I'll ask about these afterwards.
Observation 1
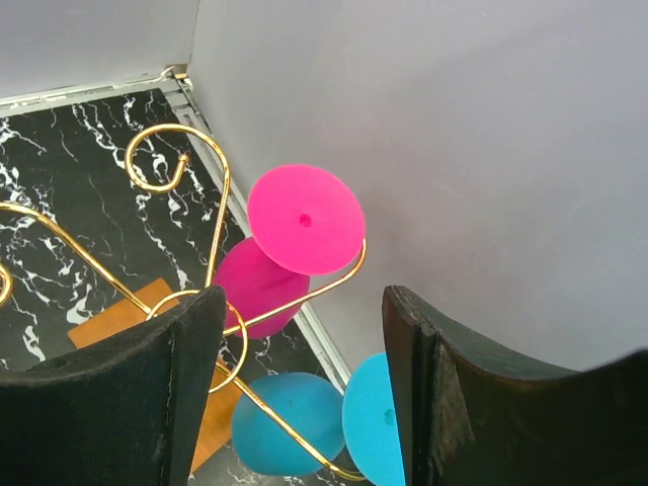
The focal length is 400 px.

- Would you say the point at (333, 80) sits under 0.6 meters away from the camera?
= Yes.
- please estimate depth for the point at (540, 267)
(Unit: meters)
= 0.290
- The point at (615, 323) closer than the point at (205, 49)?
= Yes.
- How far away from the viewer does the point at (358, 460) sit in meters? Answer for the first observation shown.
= 0.209
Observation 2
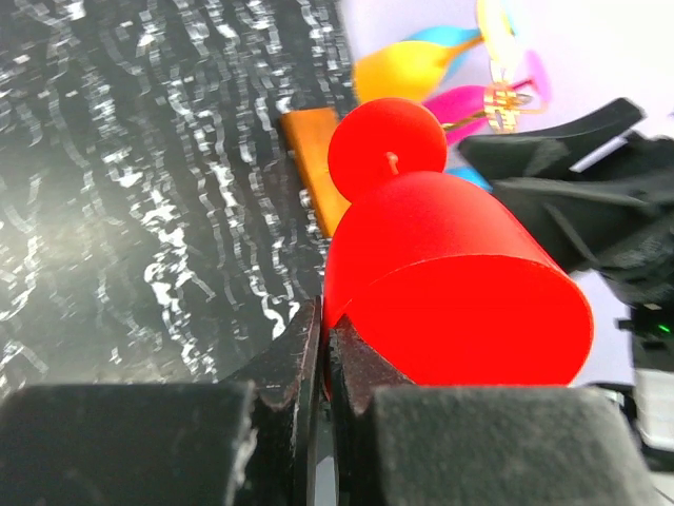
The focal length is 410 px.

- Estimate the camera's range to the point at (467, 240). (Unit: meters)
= 0.112
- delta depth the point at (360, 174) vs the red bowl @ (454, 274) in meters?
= 0.080
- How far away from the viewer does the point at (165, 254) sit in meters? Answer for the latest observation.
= 0.484
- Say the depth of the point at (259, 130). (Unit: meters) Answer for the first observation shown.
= 0.539
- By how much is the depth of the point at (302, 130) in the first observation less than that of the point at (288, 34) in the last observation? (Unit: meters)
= 0.251
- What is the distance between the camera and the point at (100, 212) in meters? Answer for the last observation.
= 0.437
